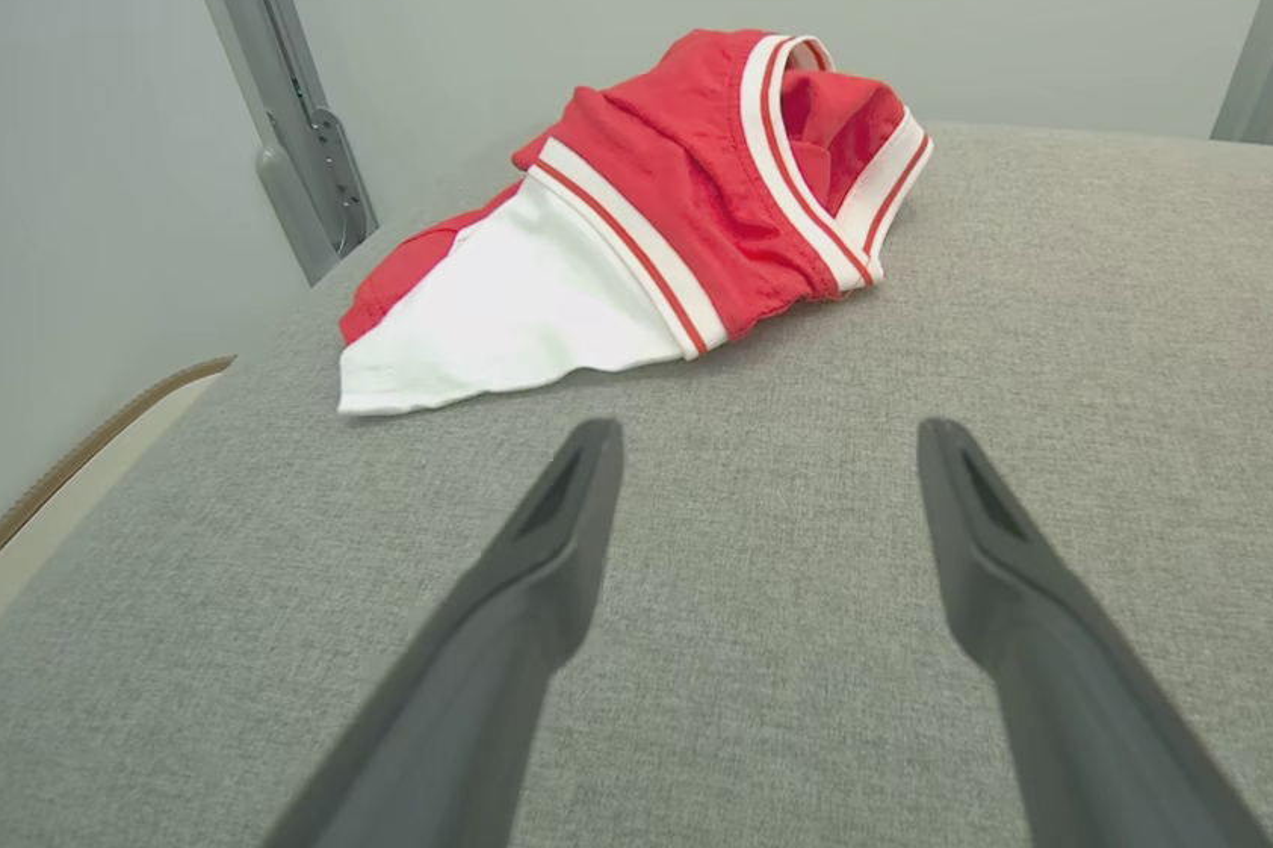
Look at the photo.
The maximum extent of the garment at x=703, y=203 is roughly 24.6 cm.
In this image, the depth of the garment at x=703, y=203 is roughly 27.8 cm.
